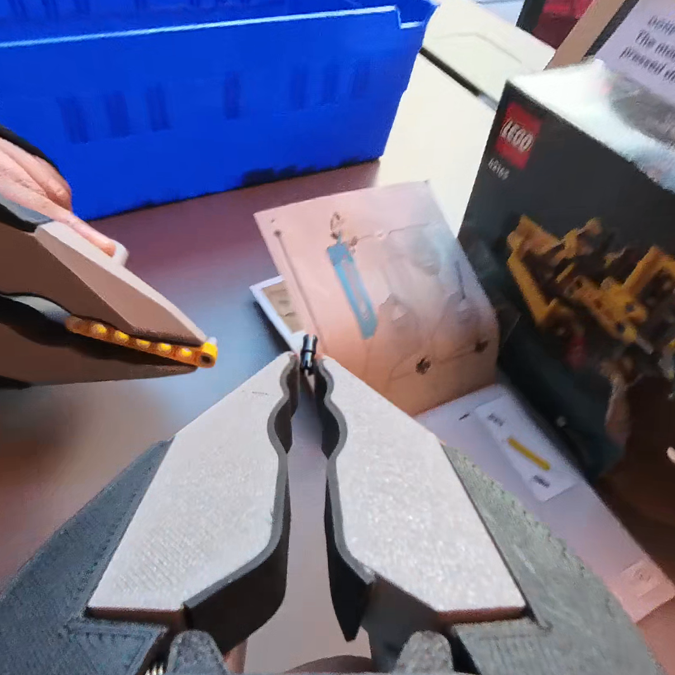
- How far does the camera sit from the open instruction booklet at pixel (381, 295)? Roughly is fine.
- About 0.22 meters.
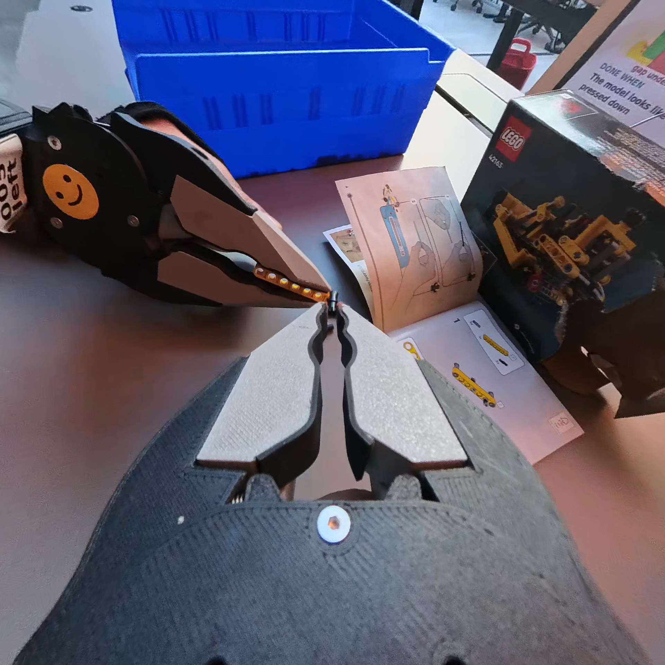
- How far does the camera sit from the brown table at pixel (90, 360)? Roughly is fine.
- About 0.18 meters.
